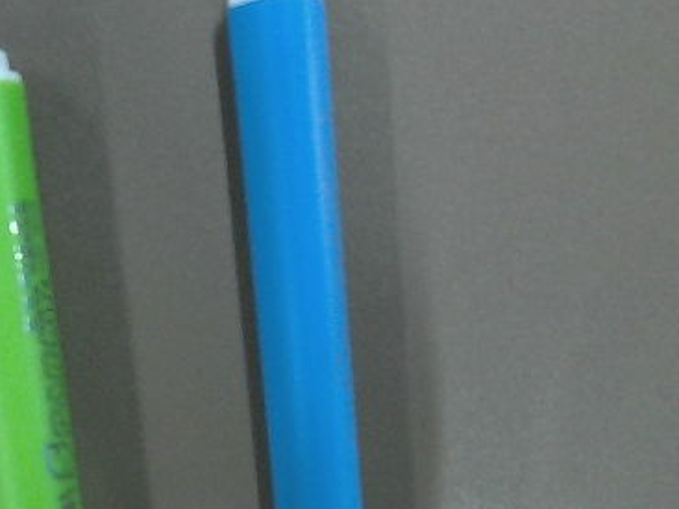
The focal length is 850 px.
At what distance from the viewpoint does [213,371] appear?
0.152 m

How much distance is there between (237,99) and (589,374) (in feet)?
0.276

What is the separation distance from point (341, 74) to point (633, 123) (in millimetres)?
55

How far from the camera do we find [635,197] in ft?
0.538

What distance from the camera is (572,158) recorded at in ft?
0.528

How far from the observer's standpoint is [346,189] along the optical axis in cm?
15.3

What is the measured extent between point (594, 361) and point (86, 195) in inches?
3.90

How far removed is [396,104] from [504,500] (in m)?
0.078

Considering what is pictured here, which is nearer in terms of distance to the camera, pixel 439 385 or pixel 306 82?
pixel 306 82

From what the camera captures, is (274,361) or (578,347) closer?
(274,361)

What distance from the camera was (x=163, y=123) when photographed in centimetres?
14.6

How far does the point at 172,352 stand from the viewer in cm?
15.0

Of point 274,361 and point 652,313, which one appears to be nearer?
point 274,361

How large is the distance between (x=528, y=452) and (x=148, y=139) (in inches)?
3.62

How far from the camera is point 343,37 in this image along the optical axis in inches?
5.93

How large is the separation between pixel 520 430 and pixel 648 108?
6.4 cm

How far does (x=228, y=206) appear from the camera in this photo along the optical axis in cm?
15.0

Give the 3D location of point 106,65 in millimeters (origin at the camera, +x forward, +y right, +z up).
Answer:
(143, -40, 32)

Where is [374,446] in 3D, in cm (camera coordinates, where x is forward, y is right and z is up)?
(15.9, 0.7, -3.6)

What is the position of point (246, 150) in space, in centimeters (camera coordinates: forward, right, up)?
(14.0, -1.5, 1.7)

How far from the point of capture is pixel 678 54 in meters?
0.163
